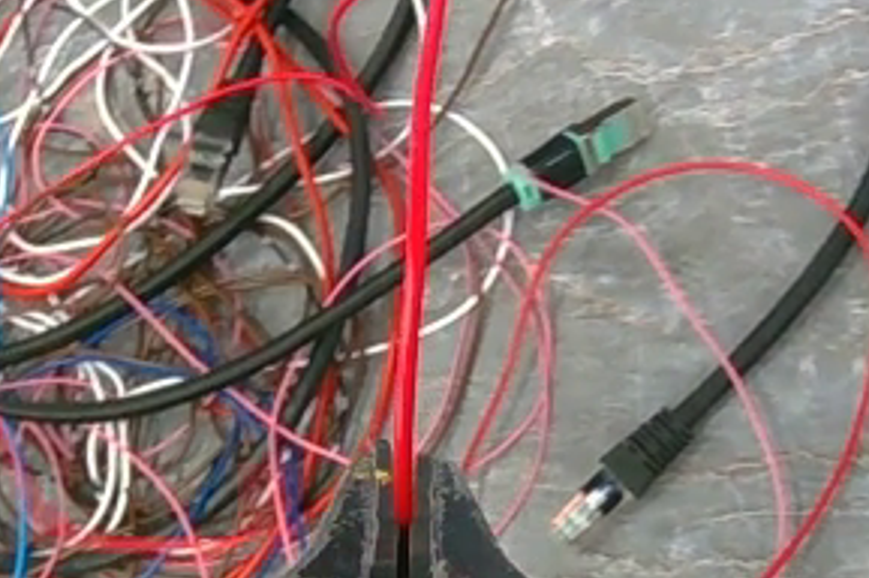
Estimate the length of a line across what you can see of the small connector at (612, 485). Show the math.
Real span ≈ 4.1 cm
Edges: (562, 537), (676, 422)
Span in pixels = √((676 − 562)² + (537 − 422)²) = 162 px
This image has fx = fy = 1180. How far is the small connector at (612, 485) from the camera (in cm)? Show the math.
Distance from the camera = focal length × real span / span in pixels = 1180 × 4.1 / 162 = 29.9 cm
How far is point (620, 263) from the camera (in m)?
0.32
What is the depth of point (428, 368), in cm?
33.0
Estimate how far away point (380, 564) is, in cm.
10.6
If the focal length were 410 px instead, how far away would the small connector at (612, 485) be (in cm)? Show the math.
Distance from the camera = focal length × real span / span in pixels = 410 × 4.1 / 162 = 10.4 cm
